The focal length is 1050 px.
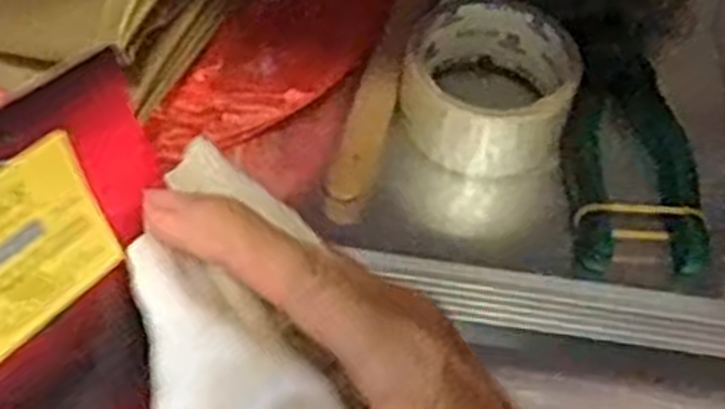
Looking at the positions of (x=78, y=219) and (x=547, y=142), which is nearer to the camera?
(x=78, y=219)

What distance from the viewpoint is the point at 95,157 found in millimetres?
253

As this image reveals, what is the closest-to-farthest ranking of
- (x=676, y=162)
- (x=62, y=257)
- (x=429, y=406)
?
(x=62, y=257)
(x=429, y=406)
(x=676, y=162)

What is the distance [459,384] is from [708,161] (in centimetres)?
30.1

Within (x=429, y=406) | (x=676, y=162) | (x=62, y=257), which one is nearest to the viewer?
(x=62, y=257)

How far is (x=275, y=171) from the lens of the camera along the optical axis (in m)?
0.546

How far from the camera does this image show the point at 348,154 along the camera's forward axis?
0.515 metres

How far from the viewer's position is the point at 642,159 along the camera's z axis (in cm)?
55.2

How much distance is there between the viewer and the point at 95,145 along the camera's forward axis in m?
0.253

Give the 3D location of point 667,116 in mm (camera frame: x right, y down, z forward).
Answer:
(158, -46, 548)

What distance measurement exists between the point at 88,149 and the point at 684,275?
337mm

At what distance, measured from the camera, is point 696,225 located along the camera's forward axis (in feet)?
1.647

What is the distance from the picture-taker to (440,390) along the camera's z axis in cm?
27.8

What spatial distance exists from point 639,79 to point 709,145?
0.050m

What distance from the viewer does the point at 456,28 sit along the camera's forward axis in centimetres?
56.1

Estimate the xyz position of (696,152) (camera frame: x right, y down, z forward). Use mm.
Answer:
(170, -26, 539)

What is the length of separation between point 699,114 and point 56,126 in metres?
0.395

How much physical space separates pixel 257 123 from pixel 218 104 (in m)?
0.023

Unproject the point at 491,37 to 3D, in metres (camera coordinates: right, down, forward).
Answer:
(0.068, -0.088, 0.558)

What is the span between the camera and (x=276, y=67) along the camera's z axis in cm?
51.2

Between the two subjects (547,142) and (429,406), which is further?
(547,142)

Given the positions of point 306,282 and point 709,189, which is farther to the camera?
point 709,189

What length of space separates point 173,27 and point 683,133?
264mm
